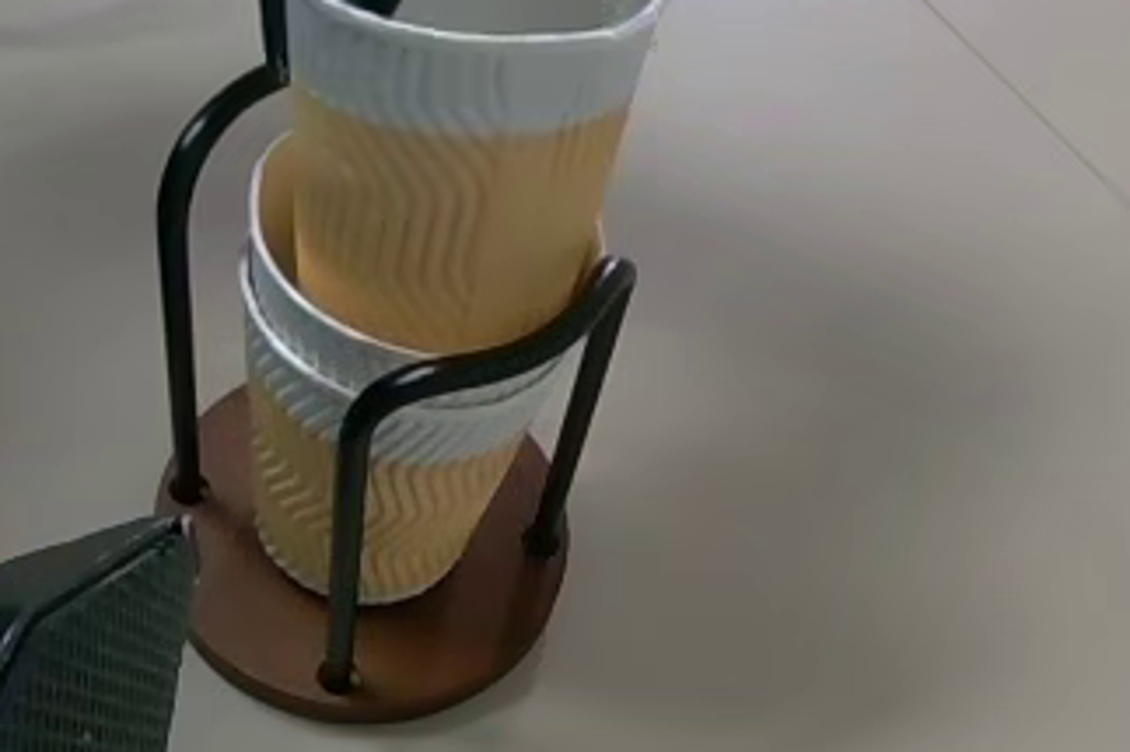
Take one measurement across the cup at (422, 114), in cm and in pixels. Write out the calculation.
Actual size ≈ 5.7 cm
Edge pixels: (297, 119), (629, 107)
Apparent size = √((629 - 297)² + (119 - 107)²) = 332 px
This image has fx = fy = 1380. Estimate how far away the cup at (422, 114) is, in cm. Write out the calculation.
Distance from the camera = focal length × actual size / apparent size = 1380 × 5.7 / 332 = 23.7 cm
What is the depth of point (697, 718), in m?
0.346
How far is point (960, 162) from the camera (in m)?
0.503
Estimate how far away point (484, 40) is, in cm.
21.0
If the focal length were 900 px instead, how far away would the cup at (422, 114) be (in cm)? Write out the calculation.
Distance from the camera = focal length × actual size / apparent size = 900 × 5.7 / 332 = 15.5 cm
